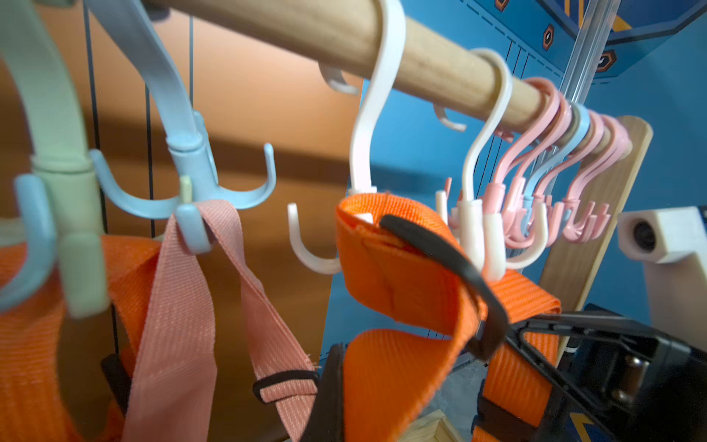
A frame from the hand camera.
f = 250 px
What's the range from the camera to the point at column 579, row 304, in cm? Round it. Format: JSON

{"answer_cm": 30}

camera to the point at column 516, row 16 longer than camera to the point at column 323, row 423? Format: JSON

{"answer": true}

Camera distance of the point at column 183, row 308, in cm? Round it. Format: JSON

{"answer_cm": 11}

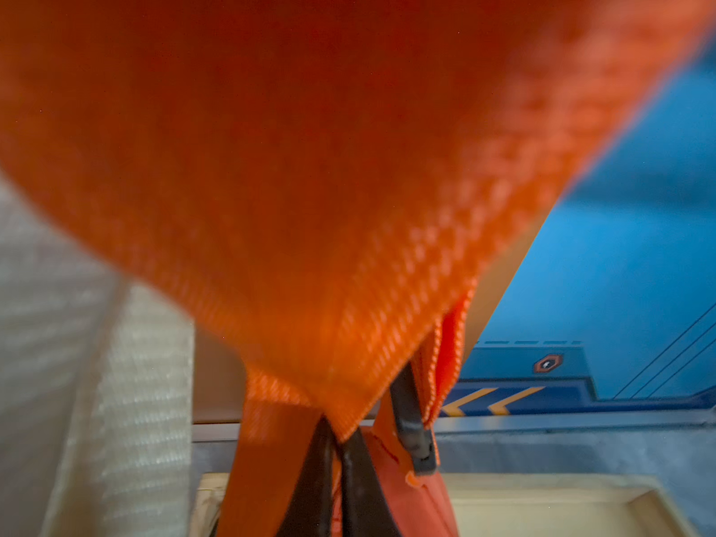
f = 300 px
What's the range from the camera to the point at column 684, row 272, in cm? Round it. Format: JSON

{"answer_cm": 39}

camera to the point at column 461, row 495 longer than camera to the point at column 685, row 78? Format: JSON

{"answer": true}

Camera distance of the point at column 688, row 246, in cm? Round it. Format: JSON

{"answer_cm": 36}

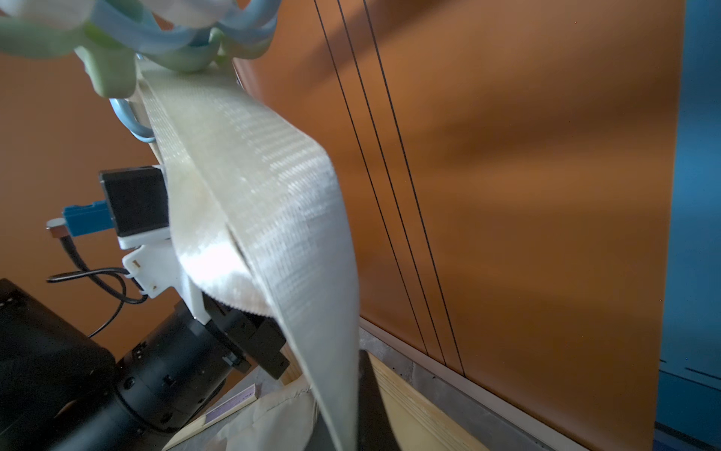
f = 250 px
What's the range from the camera to the point at column 451, row 321, in cm? Round it. Format: JSON

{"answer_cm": 38}

camera to the point at column 541, row 184 longer than camera to the point at column 534, row 268? Format: JSON

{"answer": false}

Camera distance of the point at column 424, row 72, in cm? Round it. Format: JSON

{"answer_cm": 24}

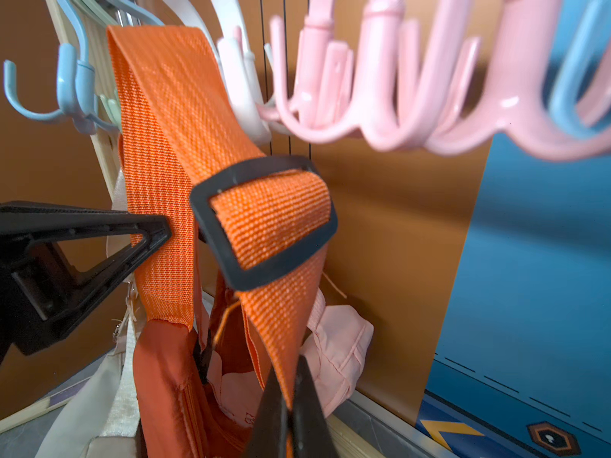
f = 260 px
What's the range from the camera to the point at column 395, row 205, in cm? Round it. Format: JSON

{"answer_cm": 33}

camera to the point at column 468, row 418 longer than camera to the point at column 354, row 320? Format: JSON

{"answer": true}

Camera distance of the point at column 62, row 266, in cm? Round it. Format: JSON

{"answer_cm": 14}

